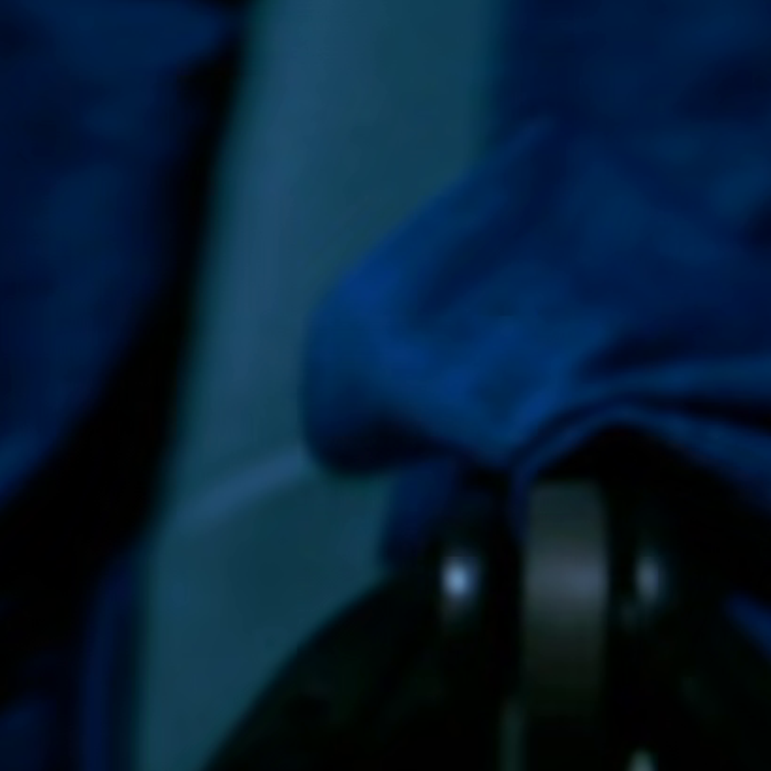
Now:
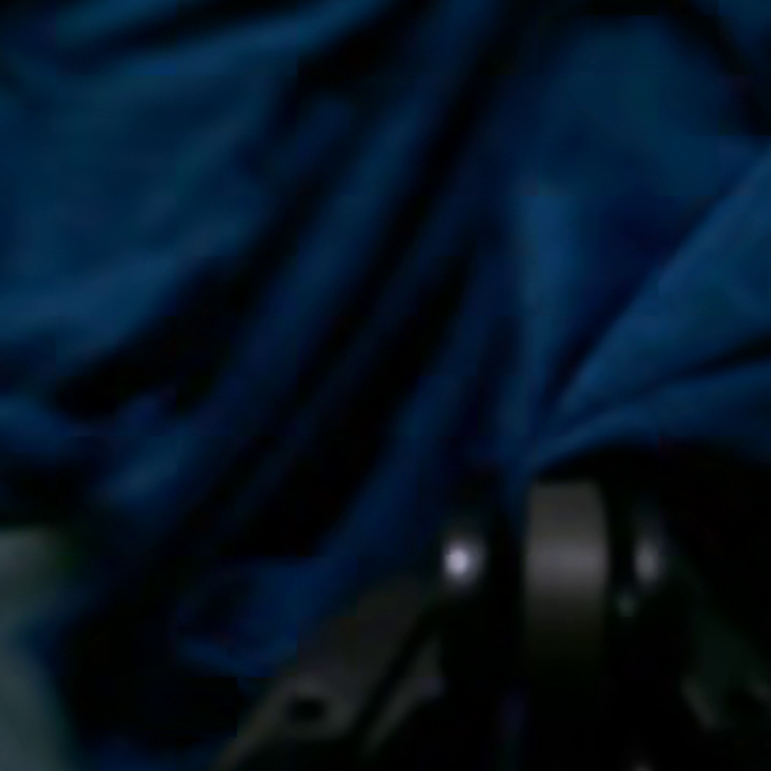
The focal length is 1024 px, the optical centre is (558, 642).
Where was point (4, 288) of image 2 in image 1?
out of view
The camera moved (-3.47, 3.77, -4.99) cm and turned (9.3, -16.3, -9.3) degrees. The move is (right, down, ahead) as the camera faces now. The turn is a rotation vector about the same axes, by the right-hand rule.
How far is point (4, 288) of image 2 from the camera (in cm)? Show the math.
Same point in image 1: out of view, so can't triangulate
Estimated depth: about 32.9 cm
